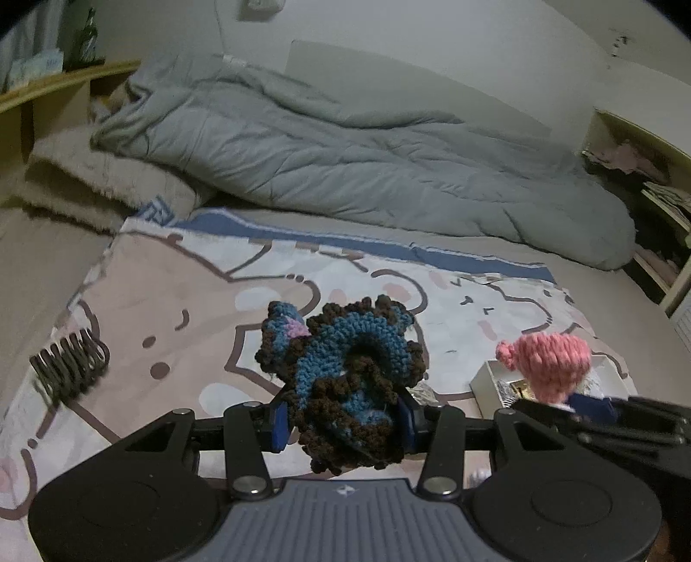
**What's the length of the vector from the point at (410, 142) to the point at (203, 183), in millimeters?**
619 mm

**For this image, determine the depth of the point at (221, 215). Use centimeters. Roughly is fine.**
53 cm

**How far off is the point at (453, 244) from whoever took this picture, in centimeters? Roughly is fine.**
74 cm

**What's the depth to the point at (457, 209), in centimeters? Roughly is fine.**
76 cm

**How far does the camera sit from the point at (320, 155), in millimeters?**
670 mm

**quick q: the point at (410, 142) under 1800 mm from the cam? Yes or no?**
Yes

